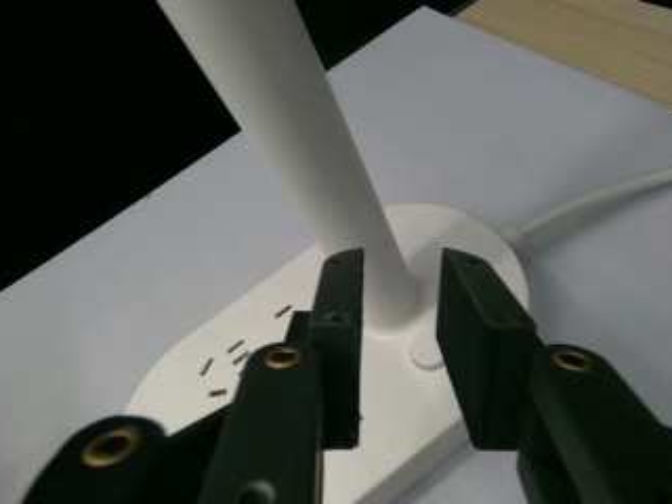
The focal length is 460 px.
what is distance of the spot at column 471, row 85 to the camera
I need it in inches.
11.2 in
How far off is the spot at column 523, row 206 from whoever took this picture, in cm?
22.1 cm
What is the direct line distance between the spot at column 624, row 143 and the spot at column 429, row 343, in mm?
150 mm
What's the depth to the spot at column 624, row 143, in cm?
21.9 cm
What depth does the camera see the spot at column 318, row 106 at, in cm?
9.8 cm
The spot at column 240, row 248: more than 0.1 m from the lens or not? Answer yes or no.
yes
